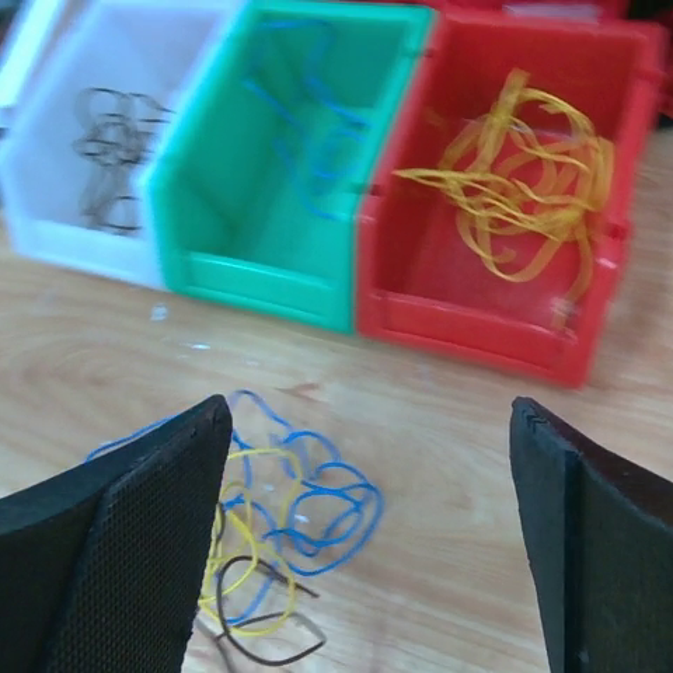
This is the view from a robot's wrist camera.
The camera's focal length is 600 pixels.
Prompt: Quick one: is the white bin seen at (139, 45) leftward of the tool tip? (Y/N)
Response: Y

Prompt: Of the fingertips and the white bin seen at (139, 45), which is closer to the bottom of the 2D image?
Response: the fingertips

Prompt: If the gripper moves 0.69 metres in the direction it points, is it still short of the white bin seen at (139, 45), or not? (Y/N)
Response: N

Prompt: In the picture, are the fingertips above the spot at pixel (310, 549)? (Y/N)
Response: Y

